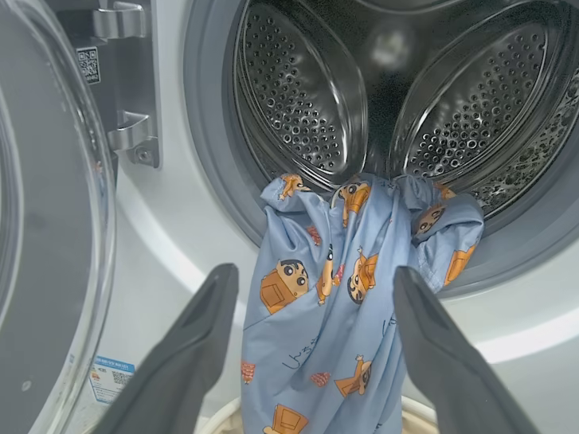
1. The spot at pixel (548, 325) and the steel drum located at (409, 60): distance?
approx. 42.4 centimetres
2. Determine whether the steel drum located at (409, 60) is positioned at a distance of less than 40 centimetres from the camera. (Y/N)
N
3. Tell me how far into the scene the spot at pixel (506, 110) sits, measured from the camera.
approx. 58.2 centimetres
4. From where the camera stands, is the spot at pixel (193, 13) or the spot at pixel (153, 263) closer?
the spot at pixel (193, 13)
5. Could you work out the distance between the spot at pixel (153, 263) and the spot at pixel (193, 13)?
approx. 21.6 centimetres
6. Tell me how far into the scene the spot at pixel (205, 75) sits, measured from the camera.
approx. 29.0 centimetres
